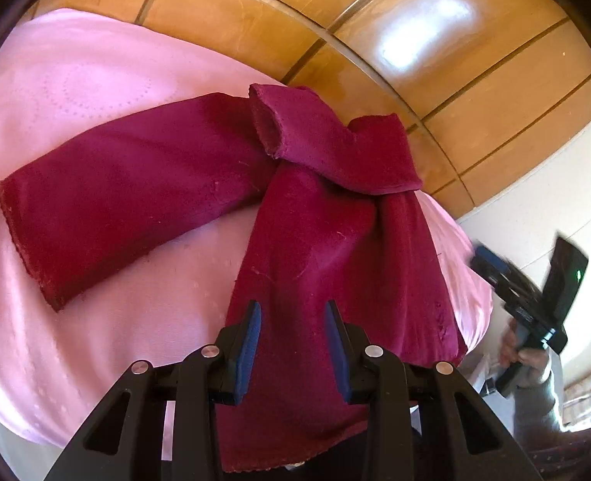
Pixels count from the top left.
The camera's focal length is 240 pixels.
estimated 3D distance, the surface at x=284, y=366 to the surface at x=437, y=167	84.6 centimeters
estimated 3D distance, the surface at x=357, y=304 to the surface at x=433, y=188	82.3 centimeters
estimated 3D distance, the surface at x=100, y=299 to the surface at x=158, y=262	4.1 centimeters
camera depth of the surface at x=100, y=299	8.6 centimeters
measured depth of the surface at x=158, y=262	11.8 centimeters
the surface at x=284, y=366 depth estimate	12.8 centimeters
the surface at x=433, y=188 distance from lens	79.7 centimeters
which nearer the surface at x=357, y=304 vs the surface at x=437, y=167	The surface at x=357, y=304
